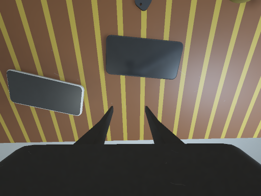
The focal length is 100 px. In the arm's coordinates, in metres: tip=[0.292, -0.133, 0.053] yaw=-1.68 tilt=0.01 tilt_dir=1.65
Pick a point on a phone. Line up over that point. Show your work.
Phone: at (142, 57)
Spot straight below the gripper: (129, 92)
Offset right in the image ≈ 0.025 m
Offset up in the image ≈ 0.073 m
Image right, in the arm's axes = (cos(yaw), sin(yaw)) = (cos(-1.68), sin(-1.68)) = (-0.109, -0.994)
Image up, in the arm's axes = (-sin(yaw), cos(yaw)) = (0.994, -0.109)
Move = offset right * image right + offset up * image up = 0.025 * (-0.109, -0.994) + 0.073 * (0.994, -0.109) = (0.070, -0.033) m
New position = tip + move = (0.292, -0.133) + (0.070, -0.033) = (0.362, -0.166) m
Distance to move = sqrt(0.070^2 + (-0.033)^2) = 0.077 m
Lined up already (within 0.02 m)? 0.077 >= 0.02, so no
